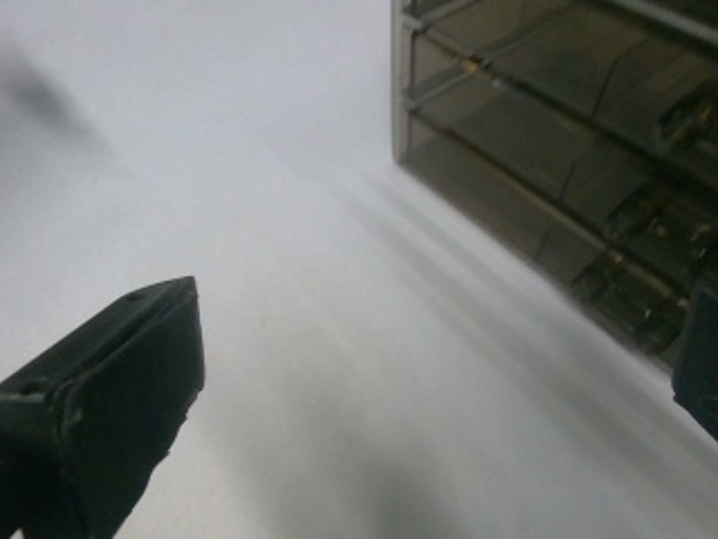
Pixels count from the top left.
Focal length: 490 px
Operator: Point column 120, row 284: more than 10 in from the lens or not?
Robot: No.
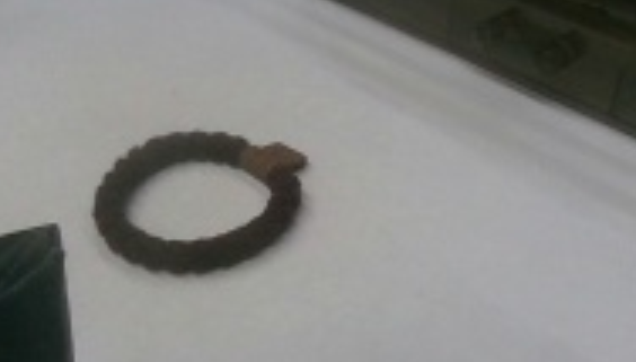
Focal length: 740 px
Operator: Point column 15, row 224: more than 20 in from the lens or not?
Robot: No.
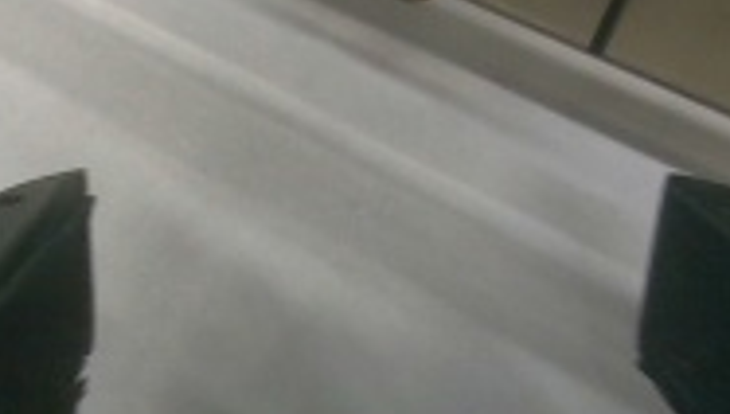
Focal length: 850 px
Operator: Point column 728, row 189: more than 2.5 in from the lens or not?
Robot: Yes.
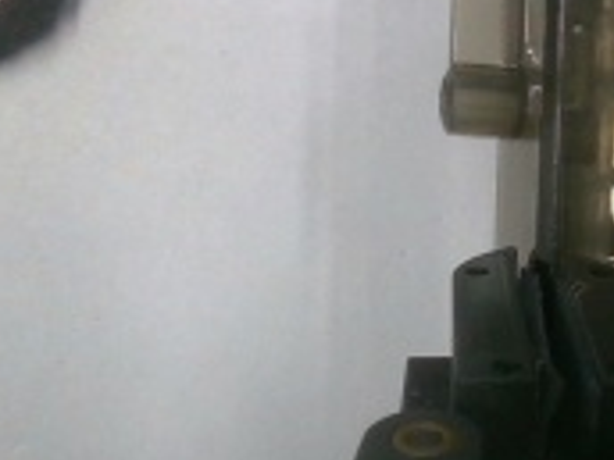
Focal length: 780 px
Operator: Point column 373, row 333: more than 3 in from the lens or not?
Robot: Yes.
